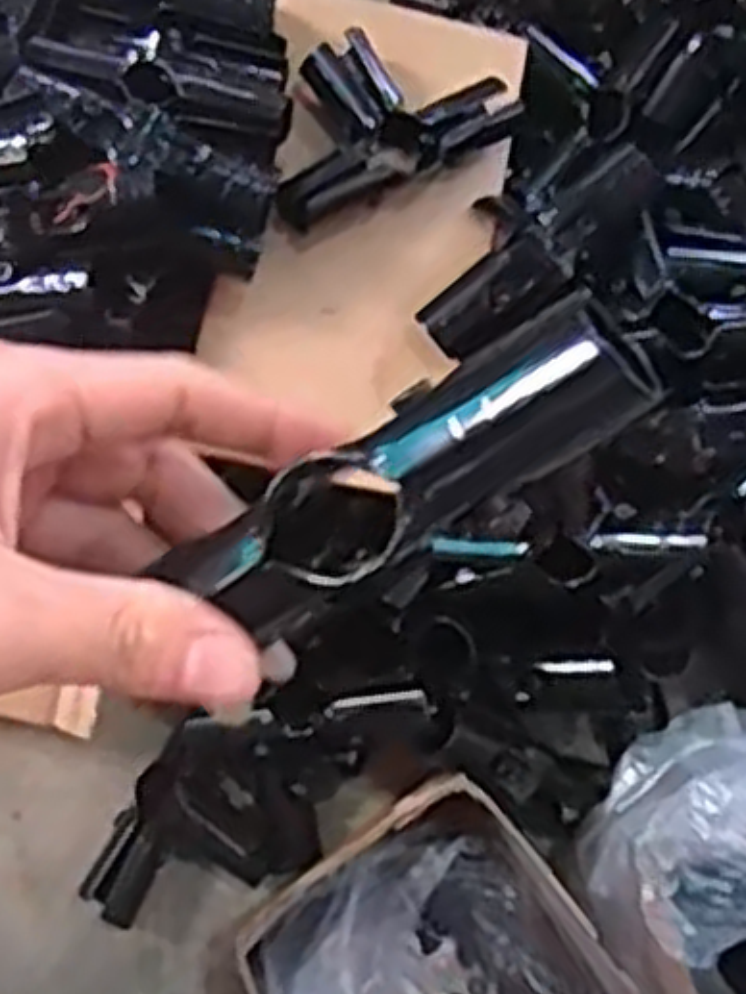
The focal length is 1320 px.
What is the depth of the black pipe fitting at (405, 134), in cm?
67.1
